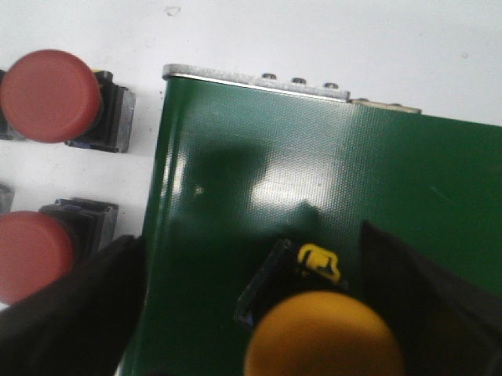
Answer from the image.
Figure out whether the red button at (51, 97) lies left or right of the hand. left
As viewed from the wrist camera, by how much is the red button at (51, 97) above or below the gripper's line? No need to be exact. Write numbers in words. up two inches
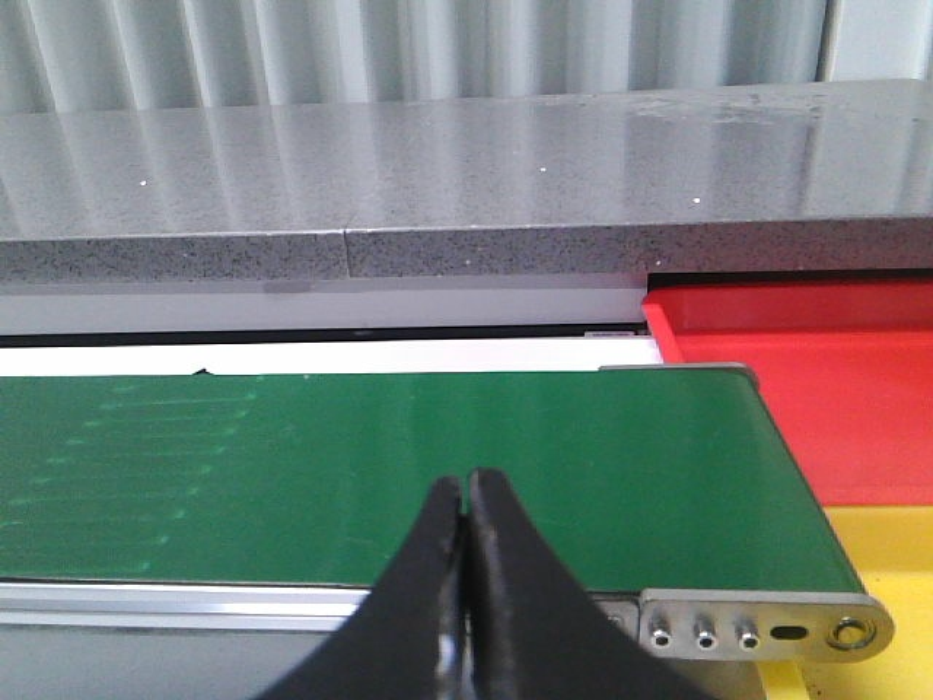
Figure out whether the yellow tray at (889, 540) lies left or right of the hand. right
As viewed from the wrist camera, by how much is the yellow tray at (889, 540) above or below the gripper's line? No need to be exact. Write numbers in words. down five inches
